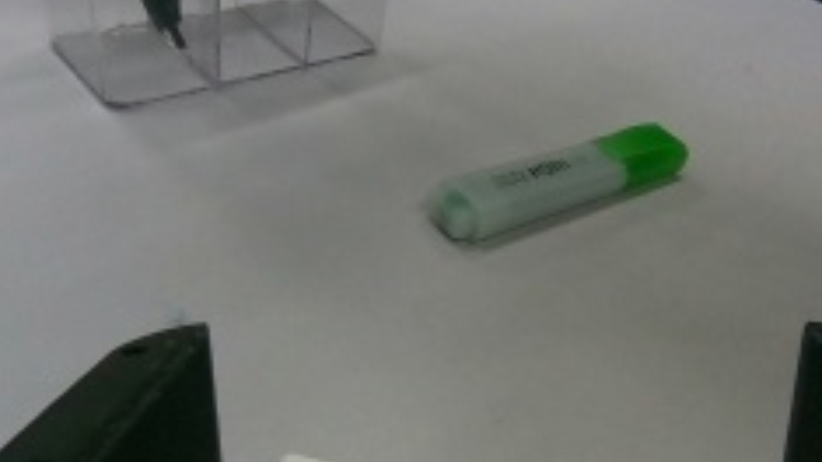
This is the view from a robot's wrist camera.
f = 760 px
- the green-capped highlighter span across (centimeters): 2
